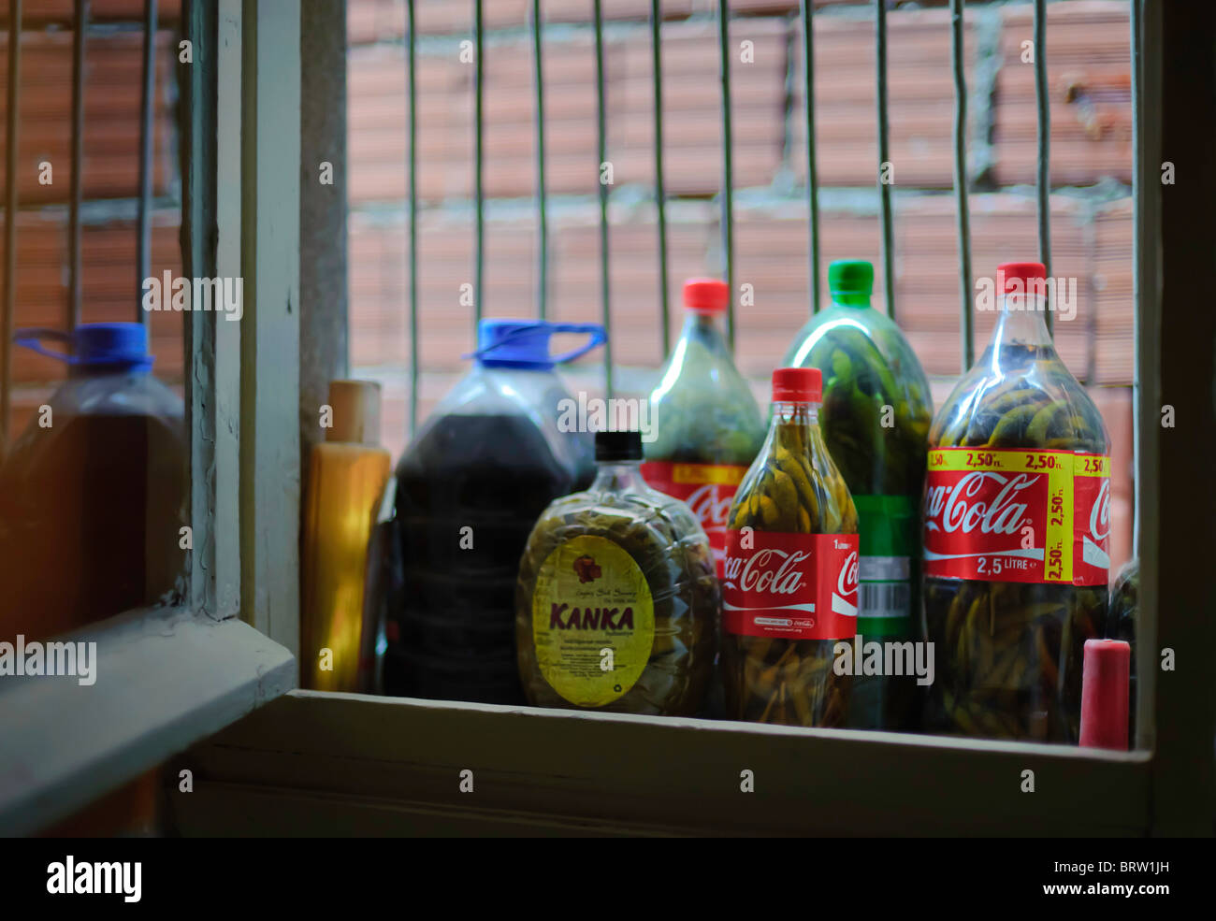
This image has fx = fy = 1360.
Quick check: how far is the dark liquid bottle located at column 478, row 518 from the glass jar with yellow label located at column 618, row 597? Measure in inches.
6.2 in

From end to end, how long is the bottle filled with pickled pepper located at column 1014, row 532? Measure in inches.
12.3 in

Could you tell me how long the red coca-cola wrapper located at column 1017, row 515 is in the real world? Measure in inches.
4.7 in

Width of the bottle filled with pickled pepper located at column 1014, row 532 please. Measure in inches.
4.6 in

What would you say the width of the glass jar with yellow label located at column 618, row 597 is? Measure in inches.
5.4 in

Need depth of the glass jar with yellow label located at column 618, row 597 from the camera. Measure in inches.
35.8 in

